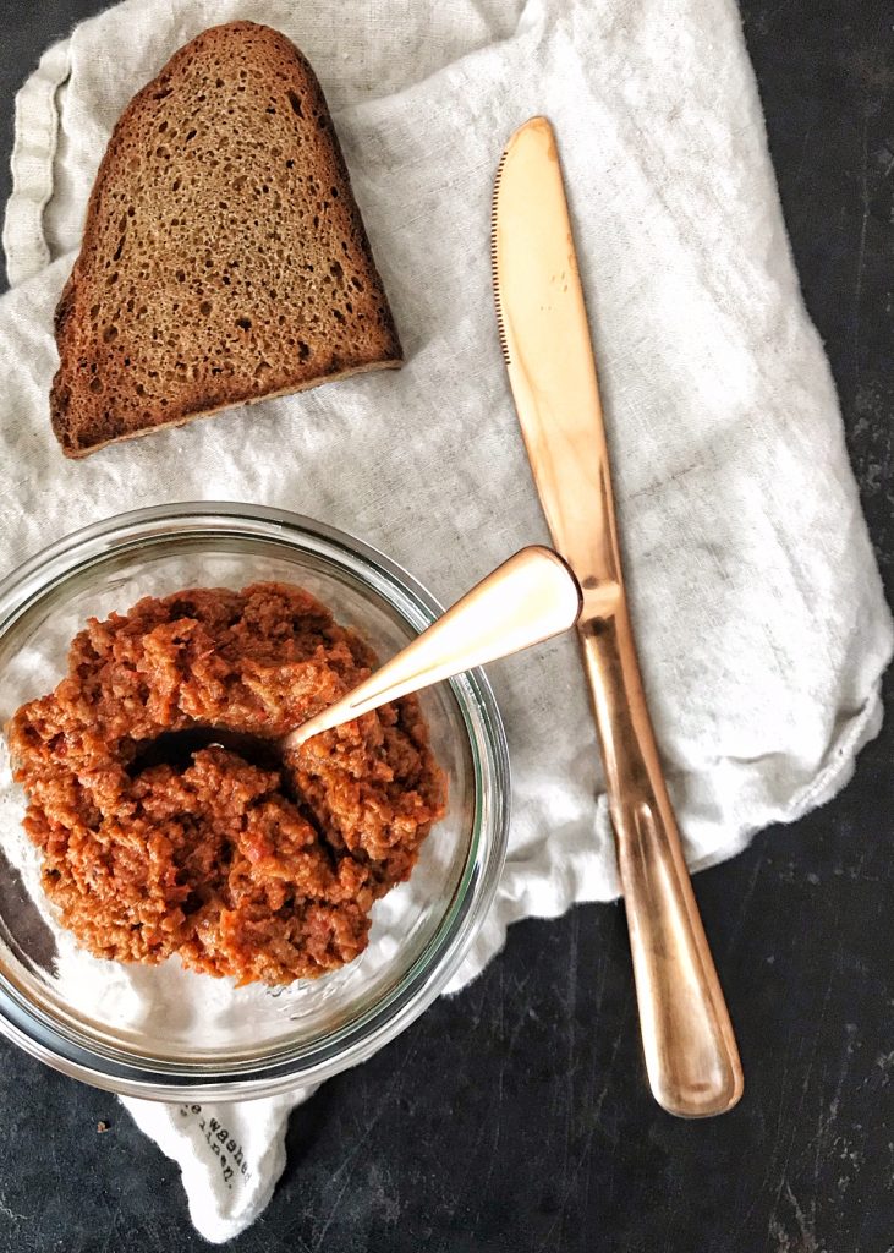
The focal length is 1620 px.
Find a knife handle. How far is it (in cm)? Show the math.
Pixel: (658, 893)
Edges: (601, 619), (702, 1115)
Size in pixels = √((702 - 601)² + (1115 - 619)²) = 506 px
Real size ≈ 11.5 cm
Distance from the camera = focal length × real size / size in pixels = 1620 × 11.5 / 506 = 36.8 cm
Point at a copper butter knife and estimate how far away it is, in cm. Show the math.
Pixel: (605, 622)
Edges: (515, 141), (702, 1110)
Size in pixels = √((702 - 515)² + (1110 - 141)²) = 987 px
Real size ≈ 22.2 cm
Distance from the camera = focal length × real size / size in pixels = 1620 × 22.2 / 987 = 36.4 cm
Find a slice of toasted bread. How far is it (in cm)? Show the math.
Pixel: (215, 251)
Edges: (144, 431), (291, 44)
Size in pixels = √((291 - 144)² + (431 - 44)²) = 414 px
Real size ≈ 9.2 cm
Distance from the camera = focal length × real size / size in pixels = 1620 × 9.2 / 414 = 36.0 cm
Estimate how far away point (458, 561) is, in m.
0.368
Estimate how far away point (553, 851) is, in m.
0.373
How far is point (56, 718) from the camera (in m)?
0.316
